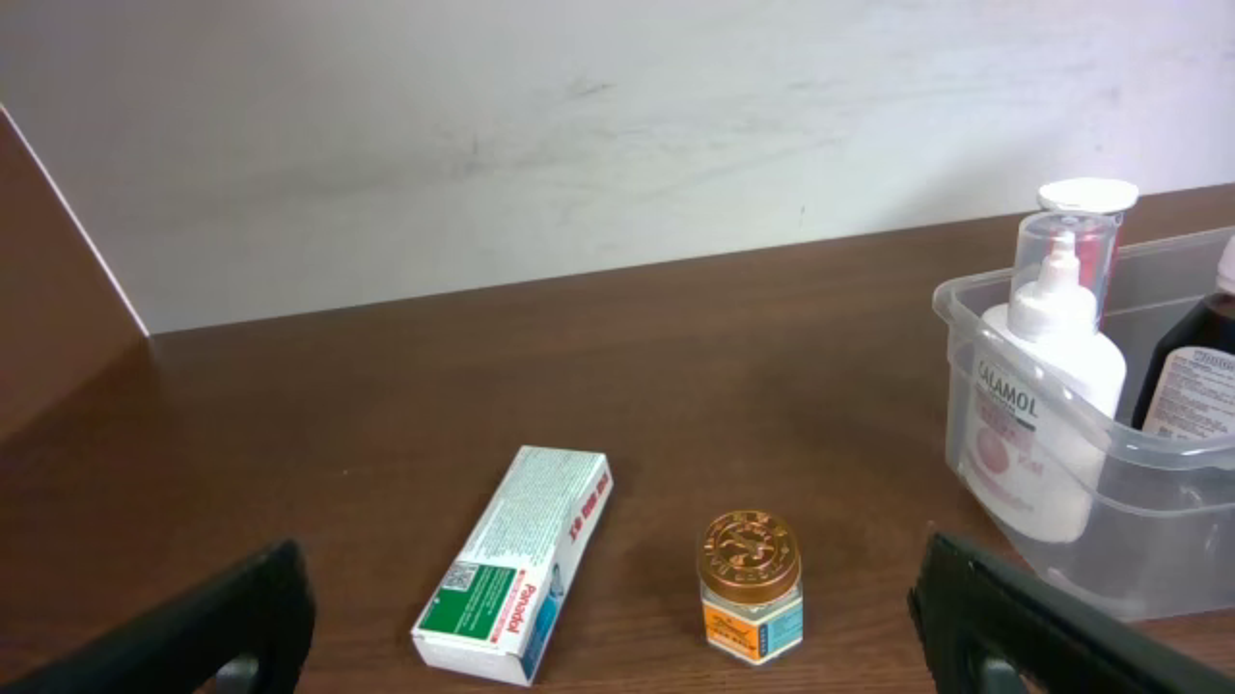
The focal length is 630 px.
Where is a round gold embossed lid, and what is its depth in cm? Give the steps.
Position in the image: (747, 552)
Edges: (699, 558), (799, 558)
Size in the image = 799 − 699 = 100 px
Actual size ≈ 3.8 cm
Depth = focal length × actual size / size in the image = 630 × 3.8 / 100 = 23.9 cm
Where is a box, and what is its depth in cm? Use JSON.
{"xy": [483, 629], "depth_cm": 25.8}
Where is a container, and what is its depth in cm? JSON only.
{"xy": [1147, 561], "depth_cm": 23.8}
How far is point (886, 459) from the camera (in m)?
0.34
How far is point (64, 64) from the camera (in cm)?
55.4
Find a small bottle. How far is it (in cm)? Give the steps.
Position in the image: (1031, 461)
Edges: (1015, 529), (1081, 214)
Size in the image = √((1081 − 1015)² + (529 − 214)²) = 322 px
Actual size ≈ 13.6 cm
Depth = focal length × actual size / size in the image = 630 × 13.6 / 322 = 26.6 cm
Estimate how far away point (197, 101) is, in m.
0.56
